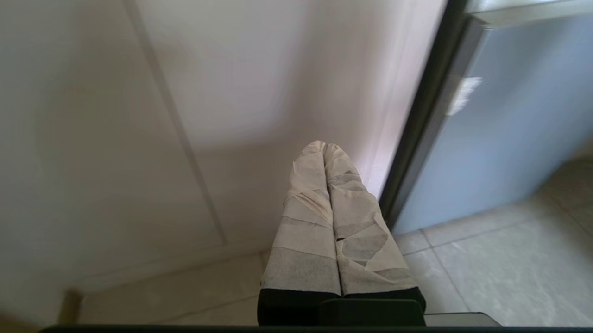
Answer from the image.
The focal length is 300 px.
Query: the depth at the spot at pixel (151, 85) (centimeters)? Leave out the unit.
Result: 55.5
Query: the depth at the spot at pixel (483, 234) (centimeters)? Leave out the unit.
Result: 112.6
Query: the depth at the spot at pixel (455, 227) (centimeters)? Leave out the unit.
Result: 114.5
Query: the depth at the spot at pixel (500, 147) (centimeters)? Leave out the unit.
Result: 80.5
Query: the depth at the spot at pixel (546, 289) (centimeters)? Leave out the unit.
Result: 100.2
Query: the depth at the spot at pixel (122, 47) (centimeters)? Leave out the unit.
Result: 49.4
